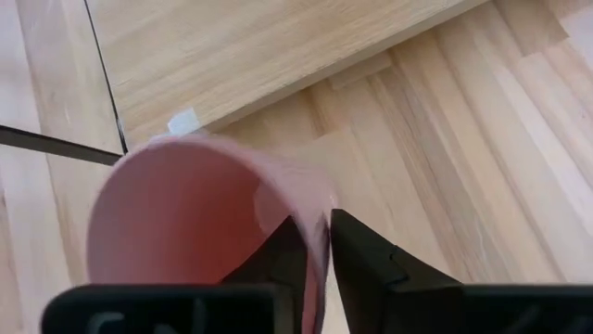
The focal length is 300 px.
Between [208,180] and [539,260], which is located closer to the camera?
[208,180]

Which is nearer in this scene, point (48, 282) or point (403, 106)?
point (403, 106)

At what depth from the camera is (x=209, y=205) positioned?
0.15 meters

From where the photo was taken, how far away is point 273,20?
170 mm

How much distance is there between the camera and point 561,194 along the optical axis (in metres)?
0.17

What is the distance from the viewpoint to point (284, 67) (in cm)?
16.5

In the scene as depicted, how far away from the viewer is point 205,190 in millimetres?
144

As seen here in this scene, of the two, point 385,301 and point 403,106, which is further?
point 403,106

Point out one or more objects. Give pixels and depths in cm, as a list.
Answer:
- pink cup (176, 227): 13.8 cm

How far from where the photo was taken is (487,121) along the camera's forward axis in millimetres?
181

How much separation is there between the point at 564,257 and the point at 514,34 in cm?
13.4

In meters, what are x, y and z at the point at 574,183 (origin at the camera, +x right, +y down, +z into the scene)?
(0.156, 0.007, 0.167)

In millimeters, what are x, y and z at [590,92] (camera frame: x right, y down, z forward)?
(170, -45, 172)

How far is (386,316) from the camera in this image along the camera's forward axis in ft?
0.20

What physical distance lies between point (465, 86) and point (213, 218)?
0.17 metres

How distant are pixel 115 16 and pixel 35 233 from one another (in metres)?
0.18

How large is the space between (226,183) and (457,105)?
0.483 feet

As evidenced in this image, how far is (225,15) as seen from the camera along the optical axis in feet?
0.58
